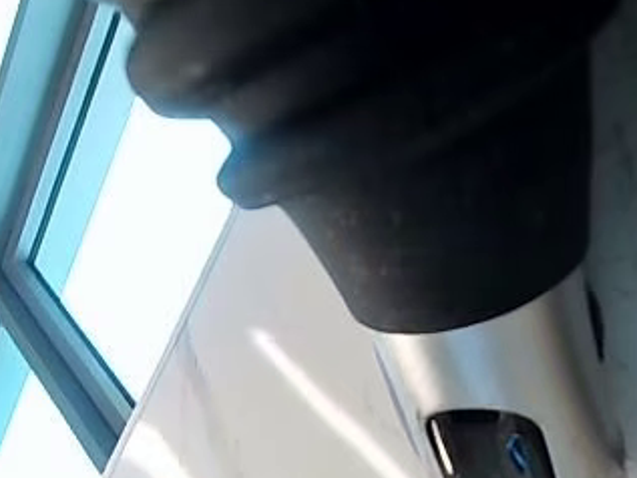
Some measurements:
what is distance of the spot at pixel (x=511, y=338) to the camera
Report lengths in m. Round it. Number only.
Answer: 0.07
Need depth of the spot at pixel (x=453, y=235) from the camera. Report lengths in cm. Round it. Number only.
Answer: 6
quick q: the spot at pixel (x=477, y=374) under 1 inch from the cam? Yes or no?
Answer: No.
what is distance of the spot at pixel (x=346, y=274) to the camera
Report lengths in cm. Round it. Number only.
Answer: 7
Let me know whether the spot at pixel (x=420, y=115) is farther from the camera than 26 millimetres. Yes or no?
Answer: Yes.
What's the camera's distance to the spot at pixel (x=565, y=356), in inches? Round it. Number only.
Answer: 3
